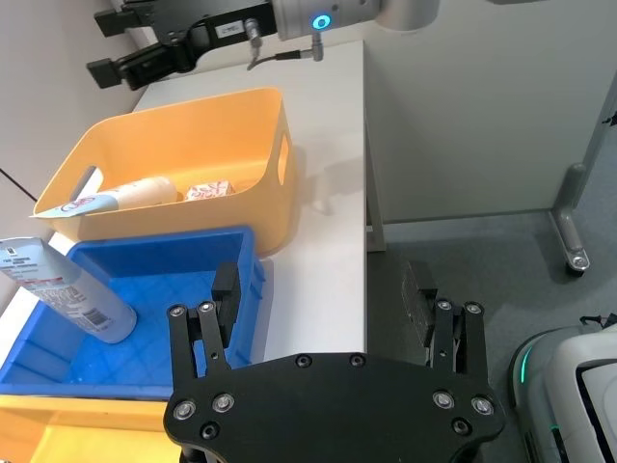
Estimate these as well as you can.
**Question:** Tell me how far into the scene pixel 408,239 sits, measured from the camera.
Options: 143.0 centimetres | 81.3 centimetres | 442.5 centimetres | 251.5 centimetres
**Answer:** 143.0 centimetres

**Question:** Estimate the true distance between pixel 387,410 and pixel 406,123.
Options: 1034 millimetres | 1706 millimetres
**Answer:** 1034 millimetres

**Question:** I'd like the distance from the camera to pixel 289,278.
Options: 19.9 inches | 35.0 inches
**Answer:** 19.9 inches

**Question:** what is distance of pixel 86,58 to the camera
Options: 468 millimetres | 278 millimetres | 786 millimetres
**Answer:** 786 millimetres

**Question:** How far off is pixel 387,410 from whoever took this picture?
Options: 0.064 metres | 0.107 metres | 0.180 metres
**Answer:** 0.107 metres

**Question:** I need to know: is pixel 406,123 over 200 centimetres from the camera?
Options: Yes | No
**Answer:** No

